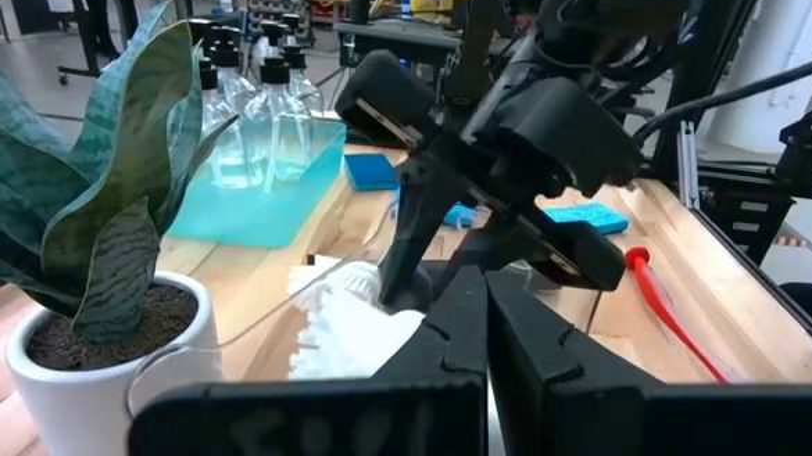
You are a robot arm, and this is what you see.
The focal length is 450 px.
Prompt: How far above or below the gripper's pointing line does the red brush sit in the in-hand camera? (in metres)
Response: down by 0.18 metres

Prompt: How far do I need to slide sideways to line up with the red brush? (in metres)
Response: right by 0.20 metres

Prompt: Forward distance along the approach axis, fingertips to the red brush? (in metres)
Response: around 0.31 metres

